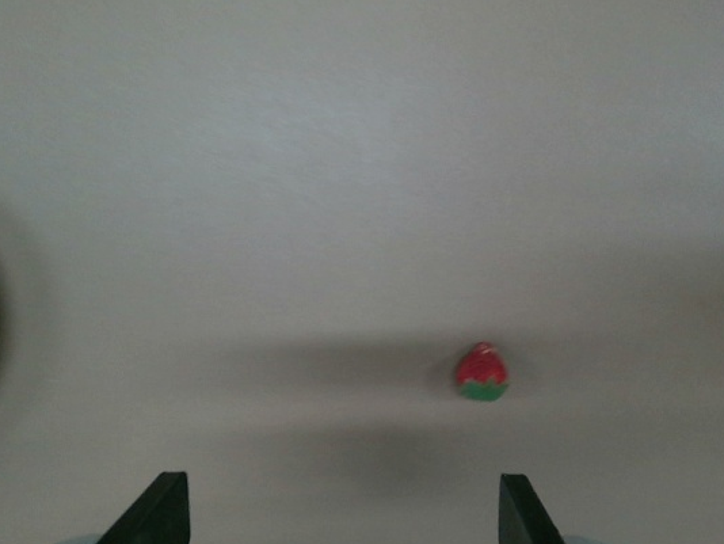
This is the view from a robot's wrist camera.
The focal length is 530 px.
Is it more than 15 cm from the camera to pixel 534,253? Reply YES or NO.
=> YES
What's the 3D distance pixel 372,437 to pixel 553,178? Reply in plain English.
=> 20.7 cm or so.
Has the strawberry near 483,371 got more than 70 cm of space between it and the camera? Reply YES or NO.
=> NO
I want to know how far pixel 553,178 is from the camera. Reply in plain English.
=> Somewhere near 33.7 cm.
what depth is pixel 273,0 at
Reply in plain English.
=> That's 32.6 cm.
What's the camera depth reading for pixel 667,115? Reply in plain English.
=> Looks like 33.7 cm.
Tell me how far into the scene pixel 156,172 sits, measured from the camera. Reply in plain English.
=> I'd estimate 33.1 cm.
